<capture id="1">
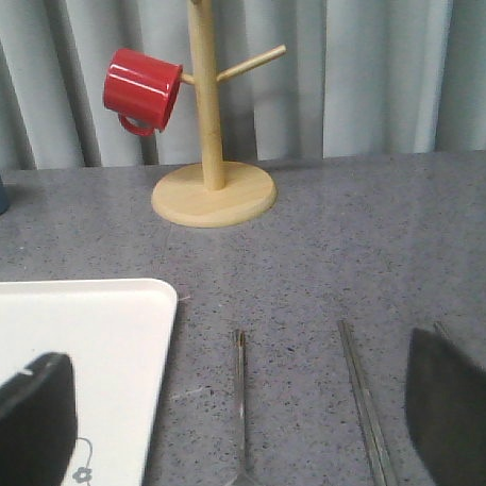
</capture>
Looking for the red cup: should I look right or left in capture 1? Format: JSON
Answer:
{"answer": "left"}
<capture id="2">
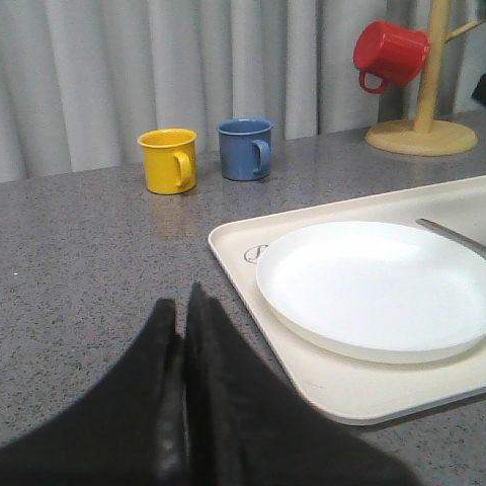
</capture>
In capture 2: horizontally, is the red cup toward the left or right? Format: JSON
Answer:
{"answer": "right"}
